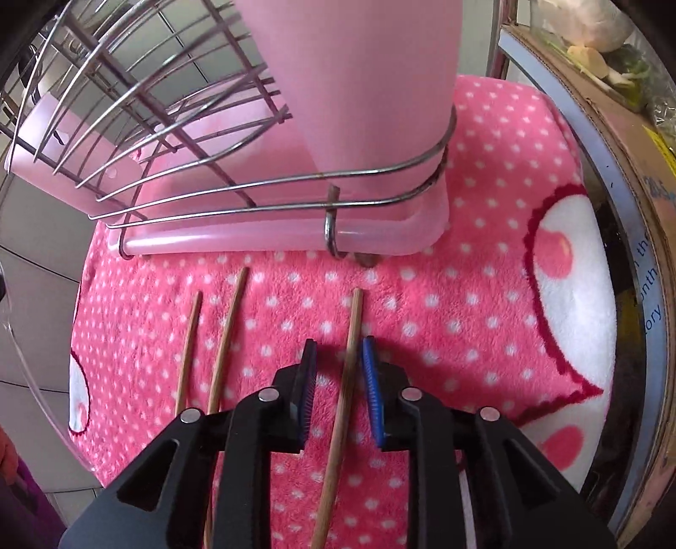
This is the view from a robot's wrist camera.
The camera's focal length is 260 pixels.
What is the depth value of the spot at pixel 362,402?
about 11.9 cm
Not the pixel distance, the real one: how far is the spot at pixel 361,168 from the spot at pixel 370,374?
about 7.7 cm
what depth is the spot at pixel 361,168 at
about 8.3 cm
